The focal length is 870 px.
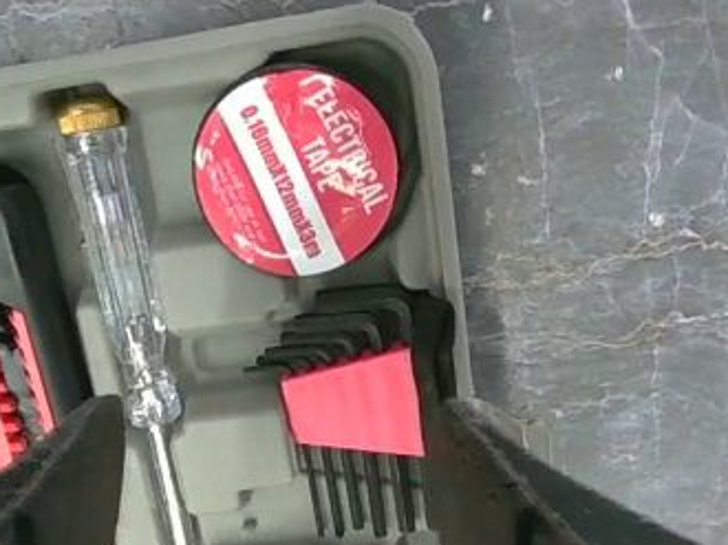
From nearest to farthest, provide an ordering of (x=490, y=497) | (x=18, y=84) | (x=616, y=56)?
1. (x=490, y=497)
2. (x=18, y=84)
3. (x=616, y=56)

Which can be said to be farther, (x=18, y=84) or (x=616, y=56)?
(x=616, y=56)

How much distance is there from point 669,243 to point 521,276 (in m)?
0.033

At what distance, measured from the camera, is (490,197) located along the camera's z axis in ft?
0.650

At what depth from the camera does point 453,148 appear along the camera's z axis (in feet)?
0.641

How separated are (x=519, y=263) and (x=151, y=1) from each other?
0.101 meters

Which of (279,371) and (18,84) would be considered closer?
(18,84)

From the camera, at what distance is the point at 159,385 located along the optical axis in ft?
0.626

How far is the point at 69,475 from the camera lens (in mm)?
106

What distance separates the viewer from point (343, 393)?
0.626ft

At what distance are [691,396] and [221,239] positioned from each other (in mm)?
117

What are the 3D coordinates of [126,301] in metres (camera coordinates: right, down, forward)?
(-0.052, 0.006, 0.184)

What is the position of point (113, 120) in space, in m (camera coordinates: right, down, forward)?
(-0.052, -0.032, 0.178)

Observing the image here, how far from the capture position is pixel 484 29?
189 millimetres

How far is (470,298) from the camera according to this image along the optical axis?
8.03 inches

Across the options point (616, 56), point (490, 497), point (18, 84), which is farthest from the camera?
point (616, 56)

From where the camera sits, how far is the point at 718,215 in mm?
200

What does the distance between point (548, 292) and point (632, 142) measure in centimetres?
3.7

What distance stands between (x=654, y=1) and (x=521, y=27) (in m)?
0.027

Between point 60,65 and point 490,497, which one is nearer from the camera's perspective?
point 490,497

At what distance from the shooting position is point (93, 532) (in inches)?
4.69

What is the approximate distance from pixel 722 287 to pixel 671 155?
0.033 m

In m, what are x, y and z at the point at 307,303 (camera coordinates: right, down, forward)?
(-0.013, 0.007, 0.192)
